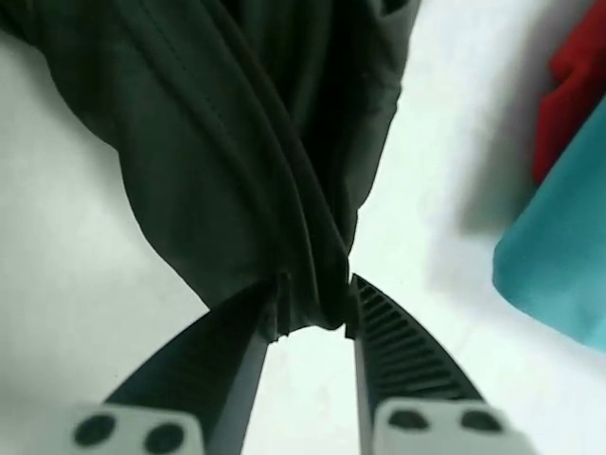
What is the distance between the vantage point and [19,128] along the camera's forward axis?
0.134 meters

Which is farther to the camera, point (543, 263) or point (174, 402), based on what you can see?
point (543, 263)

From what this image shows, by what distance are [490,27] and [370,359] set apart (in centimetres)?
10.4

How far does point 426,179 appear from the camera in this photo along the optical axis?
14.4 centimetres

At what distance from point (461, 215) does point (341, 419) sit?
9.5 cm

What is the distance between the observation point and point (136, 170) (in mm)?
134

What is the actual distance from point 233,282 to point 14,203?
0.076 metres

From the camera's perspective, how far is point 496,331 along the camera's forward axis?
0.163 metres

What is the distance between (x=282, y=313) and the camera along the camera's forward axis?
12.9 cm

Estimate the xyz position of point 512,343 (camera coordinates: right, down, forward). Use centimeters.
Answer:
(7.7, 4.5, 16.5)

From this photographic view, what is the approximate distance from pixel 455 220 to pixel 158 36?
0.362 feet

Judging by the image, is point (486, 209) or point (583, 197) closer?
point (583, 197)

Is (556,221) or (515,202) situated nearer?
(556,221)

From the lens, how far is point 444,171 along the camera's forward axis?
0.143m

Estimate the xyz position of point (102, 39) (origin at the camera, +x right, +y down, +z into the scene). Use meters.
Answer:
(-0.060, -0.054, 0.122)

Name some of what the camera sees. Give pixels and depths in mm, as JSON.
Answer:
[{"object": "black shirt", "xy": [238, 142], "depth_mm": 133}]

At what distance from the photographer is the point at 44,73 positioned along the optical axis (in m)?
0.129

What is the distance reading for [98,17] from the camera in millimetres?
121
